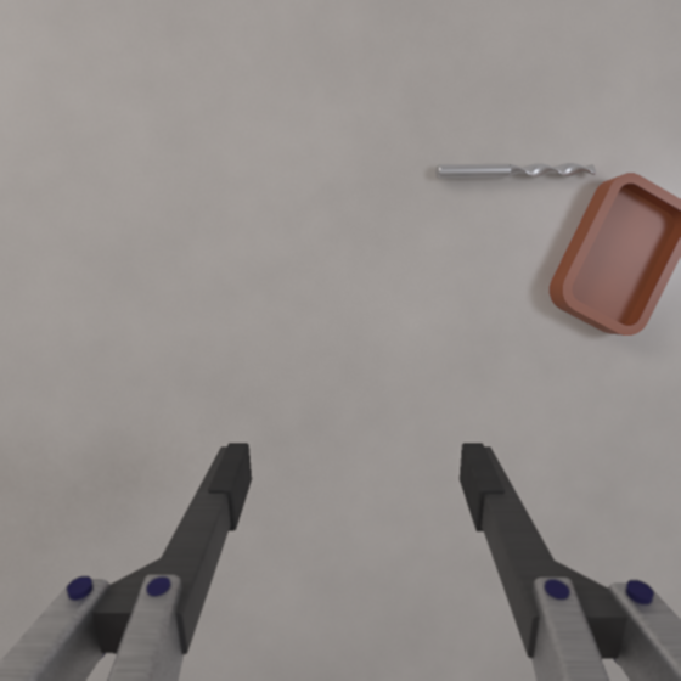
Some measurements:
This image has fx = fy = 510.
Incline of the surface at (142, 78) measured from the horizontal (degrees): 0°
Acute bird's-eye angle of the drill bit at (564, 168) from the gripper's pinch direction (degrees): 2°
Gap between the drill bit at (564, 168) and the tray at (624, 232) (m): 0.006 metres
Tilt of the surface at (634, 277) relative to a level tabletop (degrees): 0°
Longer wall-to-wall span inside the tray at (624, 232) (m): 0.063 metres
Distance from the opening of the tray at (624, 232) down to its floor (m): 0.008 metres
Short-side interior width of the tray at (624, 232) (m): 0.040 metres
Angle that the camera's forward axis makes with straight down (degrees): 8°
